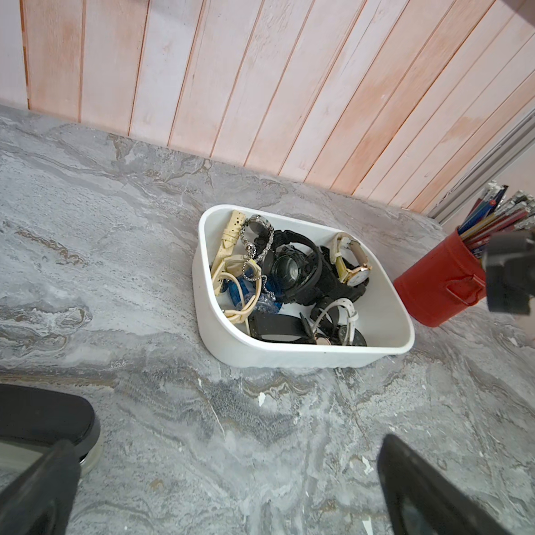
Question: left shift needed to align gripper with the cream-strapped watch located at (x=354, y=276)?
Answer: no

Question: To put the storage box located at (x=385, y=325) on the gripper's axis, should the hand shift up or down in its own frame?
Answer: down

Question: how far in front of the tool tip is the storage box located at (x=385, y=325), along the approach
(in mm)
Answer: 230mm

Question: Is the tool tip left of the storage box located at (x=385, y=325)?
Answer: yes

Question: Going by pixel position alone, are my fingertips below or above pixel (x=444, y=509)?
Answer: above

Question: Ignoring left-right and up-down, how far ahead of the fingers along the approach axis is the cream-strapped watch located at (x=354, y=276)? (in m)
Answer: 0.251m

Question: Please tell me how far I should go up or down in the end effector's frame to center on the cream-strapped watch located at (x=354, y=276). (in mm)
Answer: 69mm down

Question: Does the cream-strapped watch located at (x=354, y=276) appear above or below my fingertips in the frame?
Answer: above

